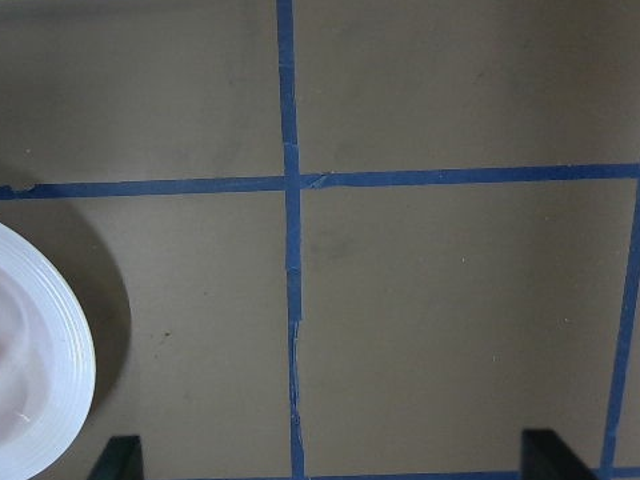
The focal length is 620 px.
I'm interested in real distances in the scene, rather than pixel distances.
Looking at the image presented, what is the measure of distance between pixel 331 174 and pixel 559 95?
0.155 m

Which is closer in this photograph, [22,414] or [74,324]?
[74,324]

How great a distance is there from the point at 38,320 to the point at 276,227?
0.582 ft

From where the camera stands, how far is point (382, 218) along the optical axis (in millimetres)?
424

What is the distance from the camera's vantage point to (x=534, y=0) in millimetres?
384

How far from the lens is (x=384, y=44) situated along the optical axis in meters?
0.388

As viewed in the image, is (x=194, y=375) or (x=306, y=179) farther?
(x=194, y=375)

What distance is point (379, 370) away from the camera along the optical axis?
46.0cm

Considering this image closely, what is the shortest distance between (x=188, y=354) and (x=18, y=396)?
128mm

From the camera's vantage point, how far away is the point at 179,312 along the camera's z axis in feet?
1.441

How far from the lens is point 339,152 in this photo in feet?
1.341

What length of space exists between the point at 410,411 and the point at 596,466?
15.5 centimetres

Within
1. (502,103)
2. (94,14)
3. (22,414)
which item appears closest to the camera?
(94,14)

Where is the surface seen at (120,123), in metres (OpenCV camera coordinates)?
(-0.131, -0.077, 0.396)

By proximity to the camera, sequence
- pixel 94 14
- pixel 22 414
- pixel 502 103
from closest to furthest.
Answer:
1. pixel 94 14
2. pixel 502 103
3. pixel 22 414

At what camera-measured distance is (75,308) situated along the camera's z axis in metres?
0.399

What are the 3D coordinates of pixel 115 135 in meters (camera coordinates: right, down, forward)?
(-0.135, -0.069, 0.398)

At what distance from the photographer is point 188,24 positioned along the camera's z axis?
14.93 inches

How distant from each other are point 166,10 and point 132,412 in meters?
0.291

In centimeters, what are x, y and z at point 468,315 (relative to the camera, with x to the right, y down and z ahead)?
(10.6, 5.4, 44.9)

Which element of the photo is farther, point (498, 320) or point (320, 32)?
point (498, 320)

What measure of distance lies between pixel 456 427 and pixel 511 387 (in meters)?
0.051

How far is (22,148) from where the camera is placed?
39.8cm
